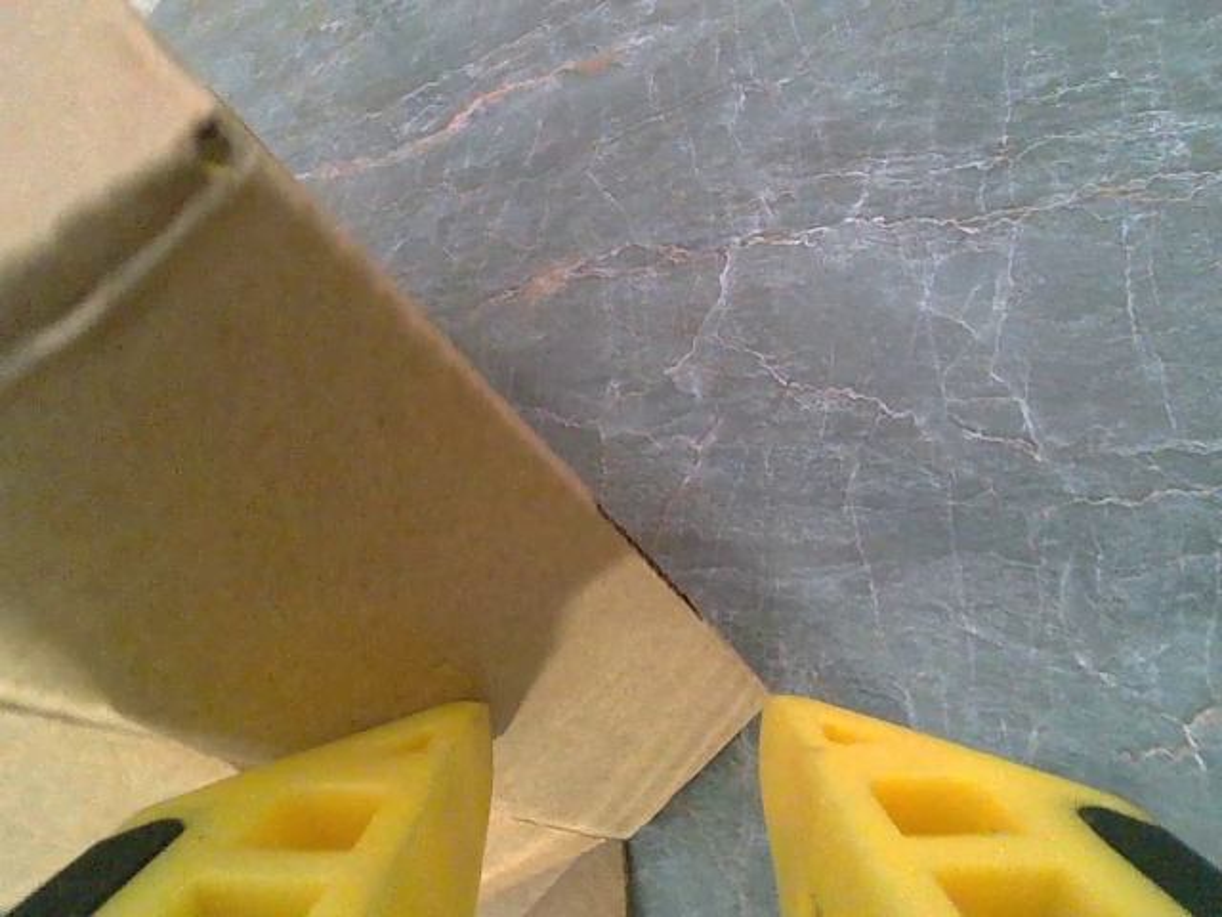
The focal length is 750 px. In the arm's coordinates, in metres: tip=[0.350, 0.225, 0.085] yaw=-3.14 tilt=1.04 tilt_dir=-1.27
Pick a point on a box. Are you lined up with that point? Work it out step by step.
Box: at (287, 535)
Going straight down, the gripper lands at: (777, 784)
Gap right in the picture ~ -0.012 m
Gap up in the picture ~ 0.012 m
Picture right, in the arm's axes = (cos(yaw), sin(yaw)) = (cos(-3.14), sin(-3.14)) = (-1.000, -0.002)
Picture up, in the arm's axes = (-sin(yaw), cos(yaw)) = (0.002, -1.000)
Move = gap right * picture right + gap up * picture up = -0.012 * (-1.000, -0.002) + 0.012 * (0.002, -1.000) = (0.012, -0.012) m
Target = tip + move = (0.350, 0.225) + (0.012, -0.012) = (0.362, 0.213) m
Distance to move = sqrt(0.012**2 + (-0.012)**2) = 0.017 m
Lined up (within 0.02 m)? 0.017 < 0.02, so yes
